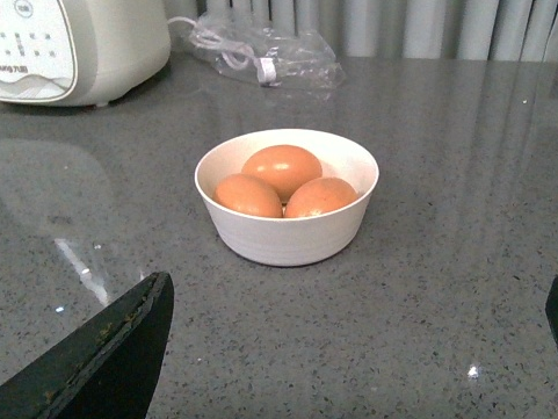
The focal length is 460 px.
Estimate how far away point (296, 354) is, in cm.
23.7
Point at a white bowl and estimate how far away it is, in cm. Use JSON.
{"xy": [295, 241], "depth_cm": 27.1}
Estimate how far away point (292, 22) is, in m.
0.703
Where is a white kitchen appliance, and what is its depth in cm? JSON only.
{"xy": [55, 21], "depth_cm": 43.5}
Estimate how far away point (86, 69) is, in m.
0.467
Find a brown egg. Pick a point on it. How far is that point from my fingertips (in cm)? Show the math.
Where the fingertips would meet: pixel (351, 288), depth ≈ 10.0 cm
Brown egg: pixel (323, 195), depth ≈ 28.3 cm
Forward = object depth − fingertip depth = 28.3 − 10.0 = 18.3 cm
Right of the fingertips ≈ -0.3 cm
Down from the fingertips ≈ -1.6 cm
Distance = √(forward² + right² + down²) = √(18.3² + (-0.3)² + (-1.6)²) = 18.4 cm
